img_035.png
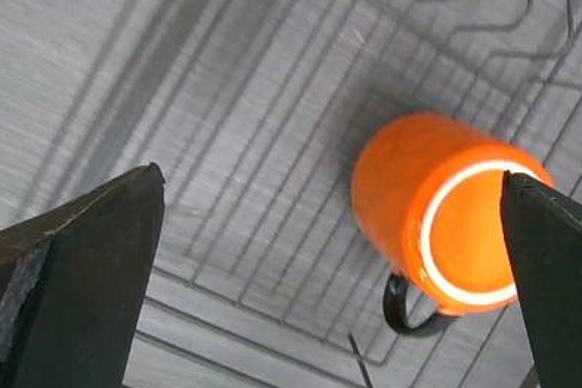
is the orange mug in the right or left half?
Right

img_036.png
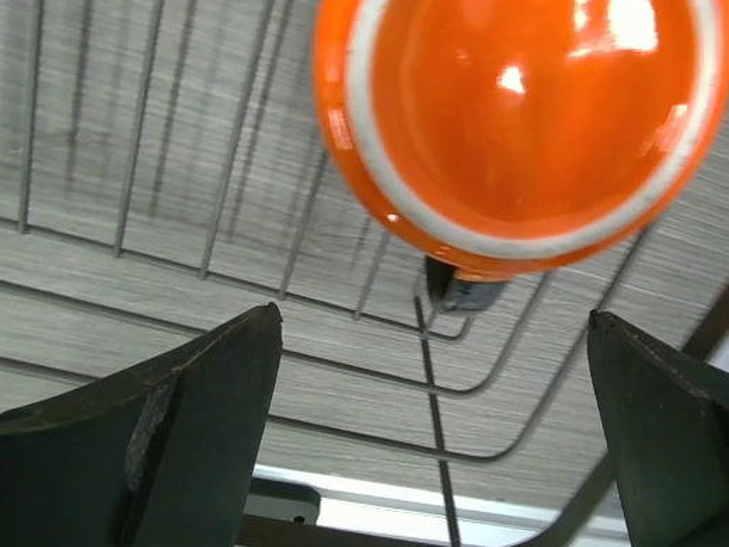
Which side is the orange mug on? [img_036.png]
Right

